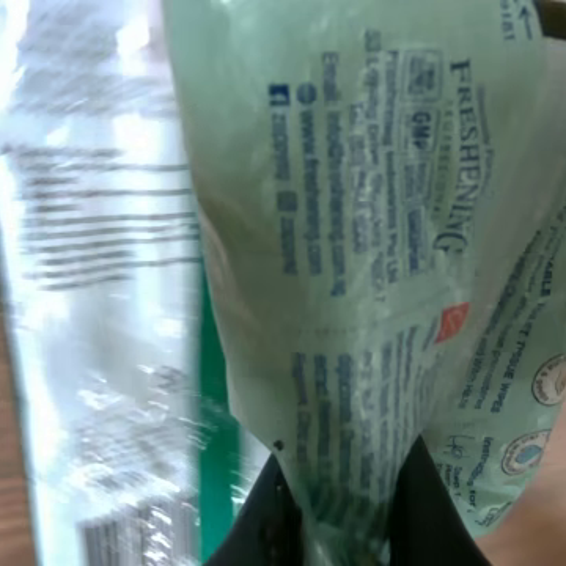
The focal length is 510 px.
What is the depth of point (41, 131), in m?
0.122
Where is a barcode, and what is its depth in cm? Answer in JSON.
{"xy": [145, 535], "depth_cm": 16.9}
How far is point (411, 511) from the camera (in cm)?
6.1
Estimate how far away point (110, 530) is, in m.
0.162
